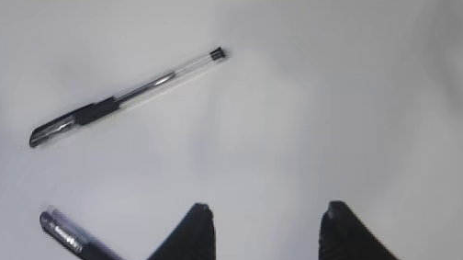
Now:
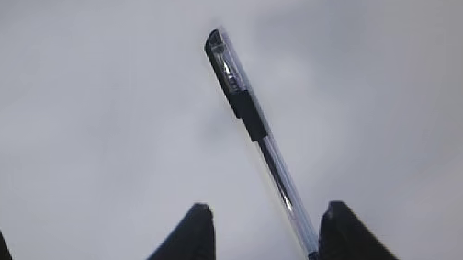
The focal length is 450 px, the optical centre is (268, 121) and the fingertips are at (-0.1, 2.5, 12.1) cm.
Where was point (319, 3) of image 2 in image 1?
[110, 148]
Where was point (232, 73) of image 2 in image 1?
[72, 236]
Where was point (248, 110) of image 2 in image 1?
[98, 257]
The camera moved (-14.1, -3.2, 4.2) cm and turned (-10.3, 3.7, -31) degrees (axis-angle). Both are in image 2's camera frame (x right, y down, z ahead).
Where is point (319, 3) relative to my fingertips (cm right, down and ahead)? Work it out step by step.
Match in image 1: (110, 148)
Lens distortion: small
Corrected for the turn = (110, 148) rotated by (10.3, -3.7, 31) degrees = (105, -27)
Shift in x = 105 − 319 = -214 px
Pixels from centre = 105 − 268 = -163 px
Depth = (focal length × move right − pixels from centre × move ahead) / shift = (450 × (-14.1) − (-163) × 4.2) / (-214) = (-6345 − (-684.6)) / (-214) = -5660.4 / (-214) = 26.5 cm
Right of the camera = (x − centre x) × depth / focal length = (319 − 268) × 26.5 / 450 = 3.0 cm
Down from the camera = (y − centre y) × depth / focal length = (3 − 121) × 26.5 / 450 = -6.9 cm
Offset = (right, down, depth) − fingertips = (3.0, -6.9, 26.5) − (-0.1, 2.5, 12.1) = (3.1, -9.4, 14.4) cm
Between the fingers? no
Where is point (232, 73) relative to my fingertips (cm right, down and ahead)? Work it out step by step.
Match in image 1: (72, 236)
Lens distortion: small
Corrected for the turn = (72, 236) rotated by (10.3, -3.7, 31) degrees = (28, 32)
Shift in x = 28 − 232 = -204 px
Pixels from centre = 28 − 268 = -240 px
Depth = (focal length × move right − pixels from centre × move ahead) / shift = (450 × (-14.1) − (-240) × 4.2) / (-204) = (-6345 − (-1008)) / (-204) = -5337 / (-204) = 26.2 cm
Right of the camera = (x − centre x) × depth / focal length = (232 − 268) × 26.2 / 450 = -2.1 cm
Down from the camera = (y − centre y) × depth / focal length = (73 − 121) × 26.2 / 450 = -2.8 cm
Offset = (right, down, depth) − fingertips = (-2.1, -2.8, 26.2) − (-0.1, 2.5, 12.1) = (-2.0, -5.3, 14.1) cm
Between the fingers? no
